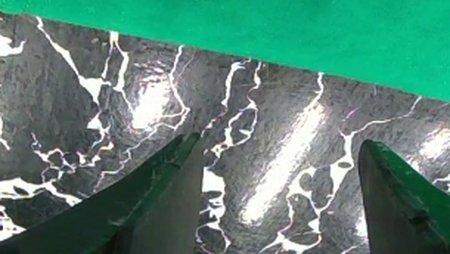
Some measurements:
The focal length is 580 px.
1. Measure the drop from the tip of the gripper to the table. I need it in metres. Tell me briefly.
The tips are 0.062 m up.
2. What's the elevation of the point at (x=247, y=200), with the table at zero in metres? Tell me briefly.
It's 0.000 m up.
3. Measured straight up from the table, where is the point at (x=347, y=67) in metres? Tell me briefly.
It's 0.015 m up.
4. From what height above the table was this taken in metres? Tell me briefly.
The camera is at 0.156 m.
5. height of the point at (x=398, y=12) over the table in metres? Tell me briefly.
Its height is 0.018 m.
